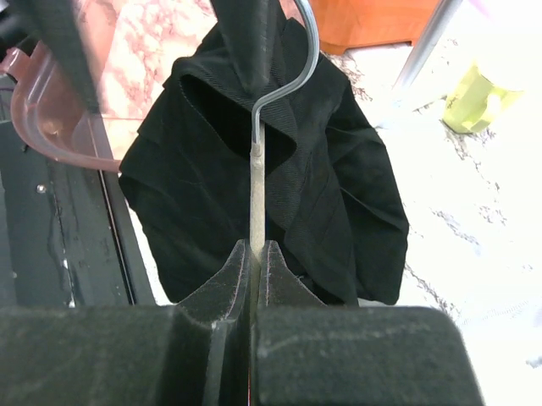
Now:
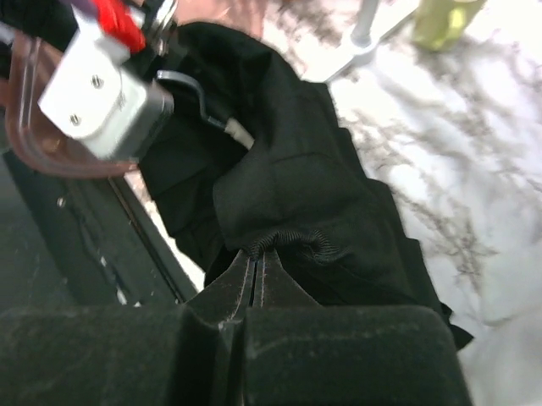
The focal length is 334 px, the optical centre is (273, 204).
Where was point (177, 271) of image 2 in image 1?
[145, 295]
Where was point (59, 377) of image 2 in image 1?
on the gripper
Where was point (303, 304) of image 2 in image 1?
on the gripper
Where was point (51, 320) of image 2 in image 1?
on the gripper
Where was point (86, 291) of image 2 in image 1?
[35, 293]
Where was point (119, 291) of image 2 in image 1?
[73, 301]
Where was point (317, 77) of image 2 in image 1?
hidden
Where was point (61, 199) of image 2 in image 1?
[42, 186]
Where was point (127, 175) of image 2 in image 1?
hidden
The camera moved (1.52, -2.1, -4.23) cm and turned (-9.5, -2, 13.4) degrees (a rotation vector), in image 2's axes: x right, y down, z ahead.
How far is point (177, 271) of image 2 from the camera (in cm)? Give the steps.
Same point in image 1: (145, 295)
Lens distortion: small
With the camera's turn undone = (145, 295) rotated by (9.5, 2, -13.4) degrees = (180, 262)
Disparity in y = 262 - 271 = -9 px, too small to triangulate
Estimated depth ≈ 47.2 cm
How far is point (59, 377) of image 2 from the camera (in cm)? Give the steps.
Same point in image 1: it moves with the camera, so can't triangulate
Estimated depth ≈ 3.0 cm
